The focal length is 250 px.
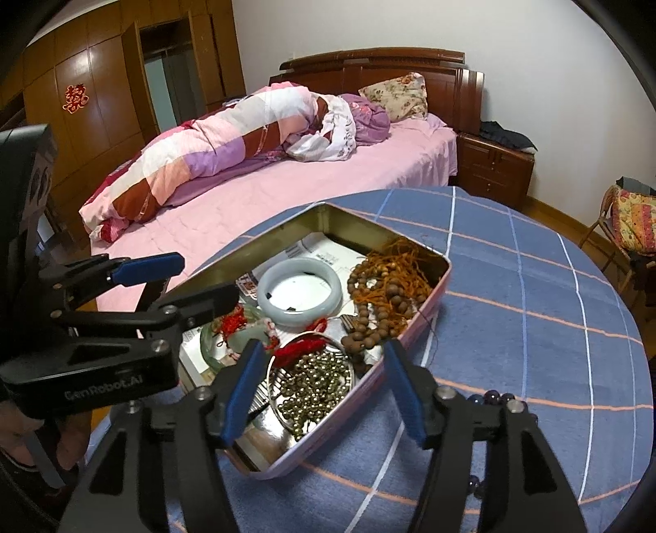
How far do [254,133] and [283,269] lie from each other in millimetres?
790

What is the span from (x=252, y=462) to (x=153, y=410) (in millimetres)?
91

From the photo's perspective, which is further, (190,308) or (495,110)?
(495,110)

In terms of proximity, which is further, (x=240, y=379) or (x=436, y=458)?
(x=240, y=379)

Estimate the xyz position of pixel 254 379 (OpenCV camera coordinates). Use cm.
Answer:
(-2.7, 4.1, 9.5)

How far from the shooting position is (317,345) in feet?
0.565

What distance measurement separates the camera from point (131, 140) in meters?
1.715

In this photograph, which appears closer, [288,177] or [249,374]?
[249,374]

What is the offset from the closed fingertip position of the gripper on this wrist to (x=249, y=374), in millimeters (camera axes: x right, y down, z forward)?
(-29, 0, -38)

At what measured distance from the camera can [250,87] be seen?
2.360 m

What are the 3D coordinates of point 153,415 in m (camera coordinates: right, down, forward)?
(-0.057, 0.046, 0.063)

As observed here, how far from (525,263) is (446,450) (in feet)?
0.883

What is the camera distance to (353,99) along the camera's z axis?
1.062 metres

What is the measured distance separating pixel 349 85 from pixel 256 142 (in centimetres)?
135.8

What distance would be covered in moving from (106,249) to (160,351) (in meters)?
0.938

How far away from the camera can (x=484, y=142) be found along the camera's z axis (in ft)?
3.709

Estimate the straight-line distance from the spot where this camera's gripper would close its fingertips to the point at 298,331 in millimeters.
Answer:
68

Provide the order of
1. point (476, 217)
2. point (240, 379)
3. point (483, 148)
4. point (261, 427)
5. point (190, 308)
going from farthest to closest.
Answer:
point (483, 148)
point (476, 217)
point (261, 427)
point (190, 308)
point (240, 379)

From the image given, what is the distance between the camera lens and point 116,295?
18.80 inches

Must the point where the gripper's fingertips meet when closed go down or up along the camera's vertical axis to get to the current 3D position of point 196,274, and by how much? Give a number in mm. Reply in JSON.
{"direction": "up", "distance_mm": 41}

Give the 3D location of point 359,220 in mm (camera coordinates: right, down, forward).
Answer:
(38, -56, 230)

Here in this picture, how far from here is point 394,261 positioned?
0.676ft

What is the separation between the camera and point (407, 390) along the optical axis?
8.2 cm

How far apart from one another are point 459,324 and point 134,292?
2.050 ft

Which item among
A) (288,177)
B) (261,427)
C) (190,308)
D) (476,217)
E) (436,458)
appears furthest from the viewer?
(288,177)

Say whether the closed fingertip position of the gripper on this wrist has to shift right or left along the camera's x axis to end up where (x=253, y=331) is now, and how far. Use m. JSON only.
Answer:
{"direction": "left", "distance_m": 0.049}

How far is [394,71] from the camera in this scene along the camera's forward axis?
4.191 ft
